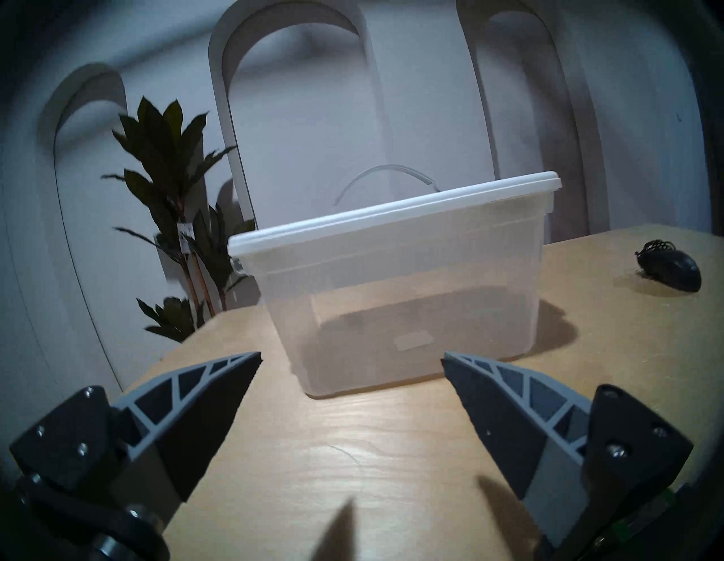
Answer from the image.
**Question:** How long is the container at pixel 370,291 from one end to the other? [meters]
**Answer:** about 0.235 meters

